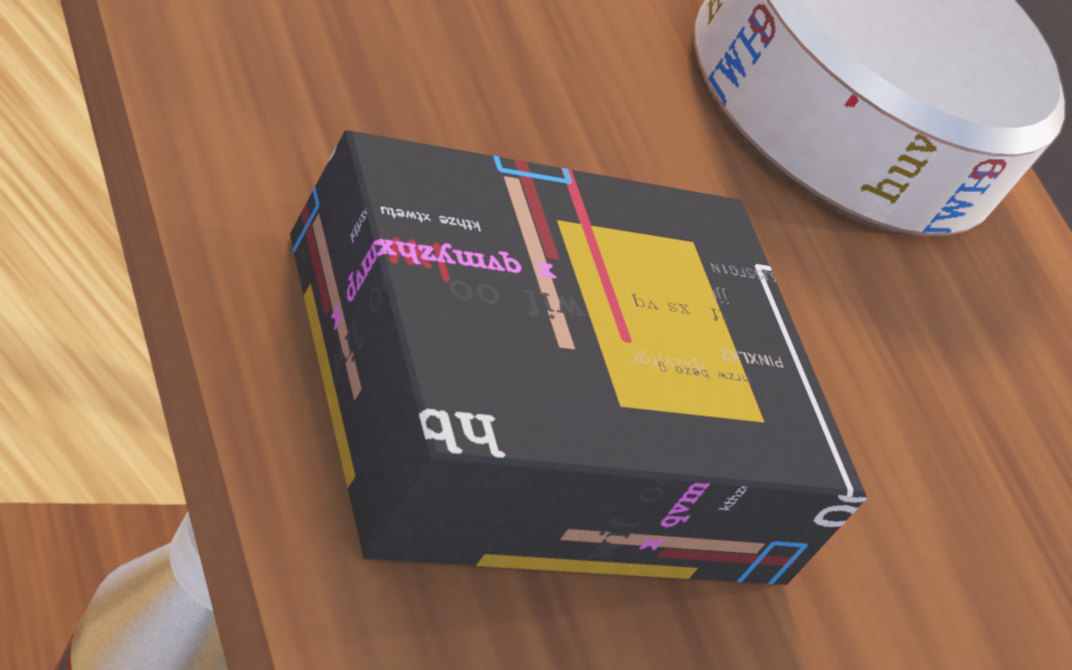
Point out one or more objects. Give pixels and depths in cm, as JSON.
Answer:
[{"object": "can", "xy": [886, 101], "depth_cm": 42.6}]

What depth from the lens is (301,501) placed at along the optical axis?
0.32 meters

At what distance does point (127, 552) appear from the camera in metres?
0.64

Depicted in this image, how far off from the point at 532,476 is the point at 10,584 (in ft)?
1.15

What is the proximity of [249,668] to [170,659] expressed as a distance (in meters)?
0.18

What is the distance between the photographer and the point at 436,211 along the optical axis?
33.9 cm

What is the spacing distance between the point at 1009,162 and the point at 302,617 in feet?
0.70

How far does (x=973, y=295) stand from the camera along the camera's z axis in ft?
1.49

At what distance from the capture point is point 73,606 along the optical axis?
2.035 feet

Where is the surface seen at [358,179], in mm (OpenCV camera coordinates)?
(-30, -26, 336)

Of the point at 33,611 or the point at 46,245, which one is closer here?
the point at 33,611

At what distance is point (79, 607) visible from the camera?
0.62m

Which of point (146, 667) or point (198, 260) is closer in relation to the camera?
point (198, 260)

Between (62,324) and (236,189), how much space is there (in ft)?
1.22

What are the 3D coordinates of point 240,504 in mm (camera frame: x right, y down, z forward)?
(-47, 27, 315)

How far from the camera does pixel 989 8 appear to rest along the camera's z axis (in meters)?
0.47

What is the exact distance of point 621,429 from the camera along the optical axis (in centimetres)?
32.3

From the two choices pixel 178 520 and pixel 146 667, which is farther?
pixel 178 520
